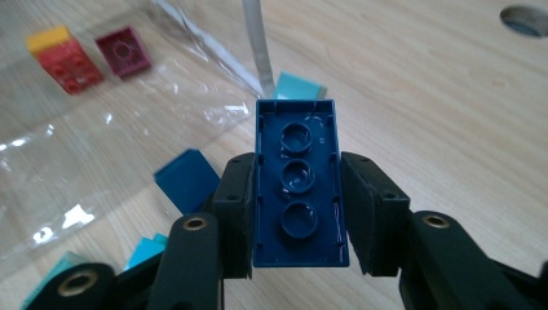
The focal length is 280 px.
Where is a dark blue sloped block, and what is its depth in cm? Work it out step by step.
Location: (299, 215)
Edges: (301, 101), (301, 266)
Size in pixels = 266 − 101 = 165 px
Real size ≈ 5.0 cm
Depth = focal length × real size / size in pixels = 280 × 5.0 / 165 = 8.5 cm
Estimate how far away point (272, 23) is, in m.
0.278
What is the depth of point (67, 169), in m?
0.203
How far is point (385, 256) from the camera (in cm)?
7.2
